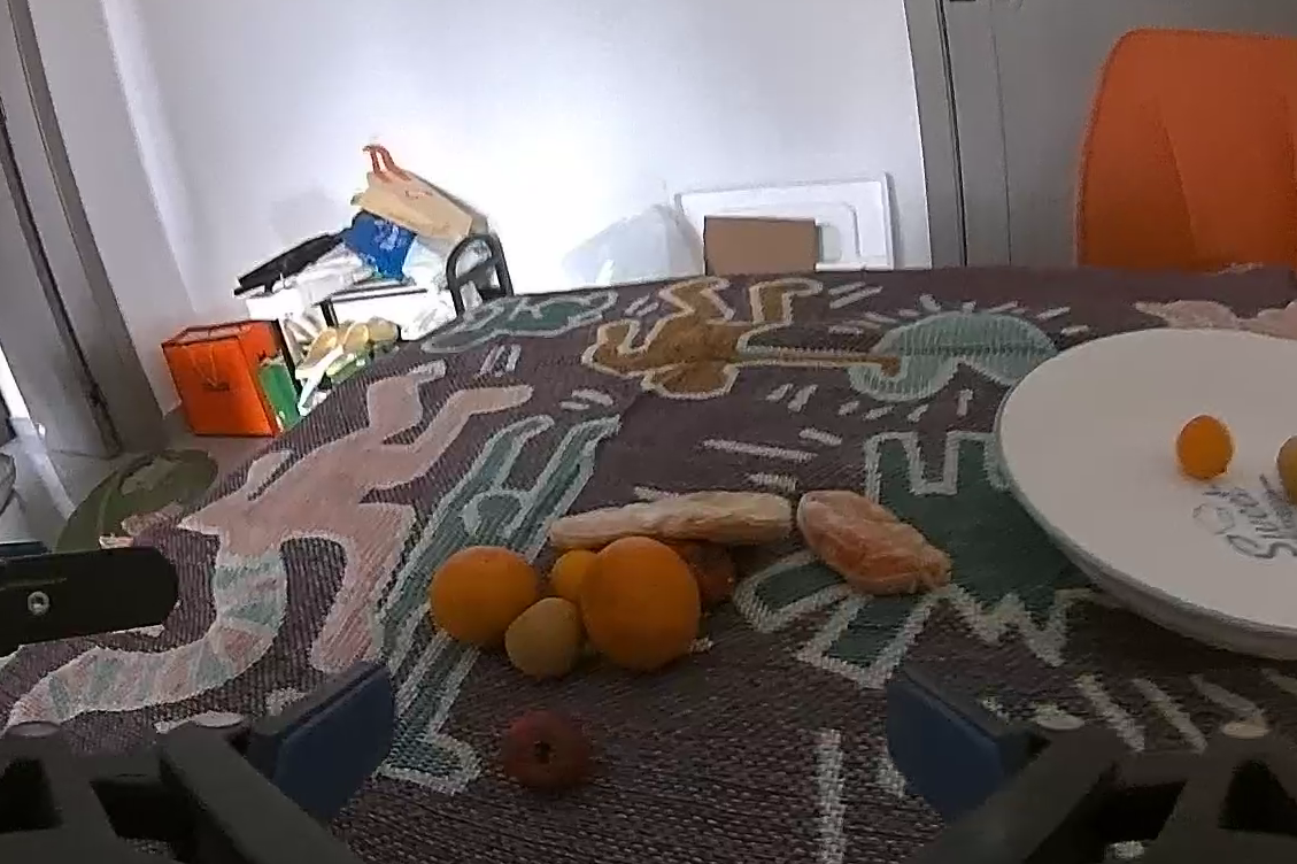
Please report the distance between the lens and the white plate. (in inches)
8.8 in.

Does the small red fruit surpass 2.4 in in width? (yes/no)
No.

What is the distance between the camera and the small red fruit (inches)?
9.3 in.

